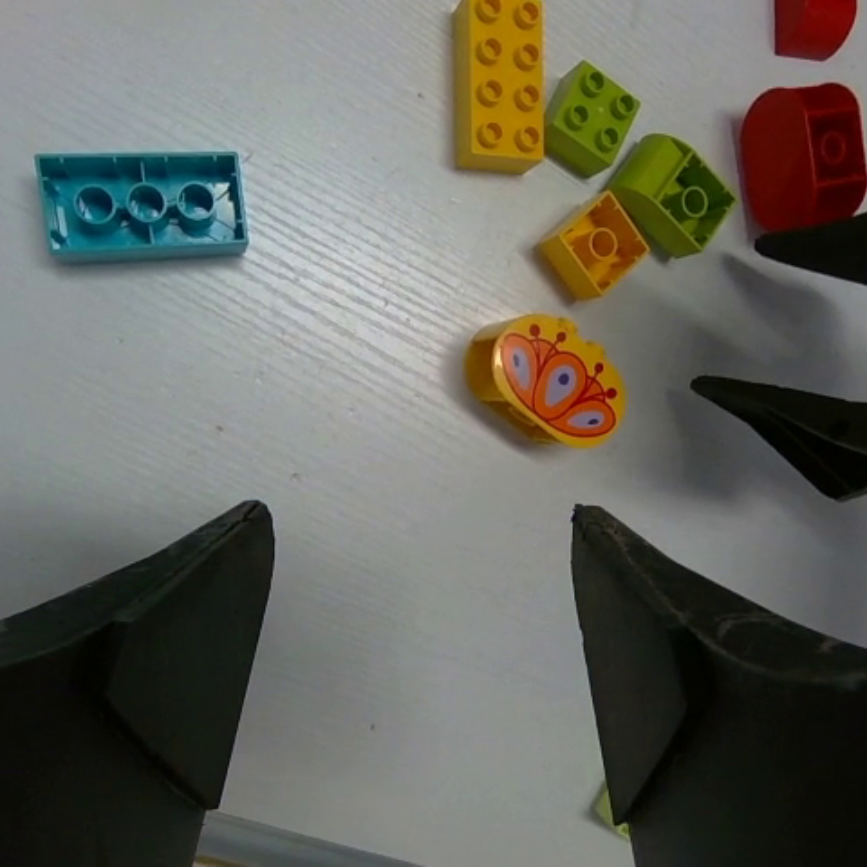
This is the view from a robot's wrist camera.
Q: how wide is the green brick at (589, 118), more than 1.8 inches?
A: no
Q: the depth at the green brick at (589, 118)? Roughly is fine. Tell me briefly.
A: It's about 11 inches away.
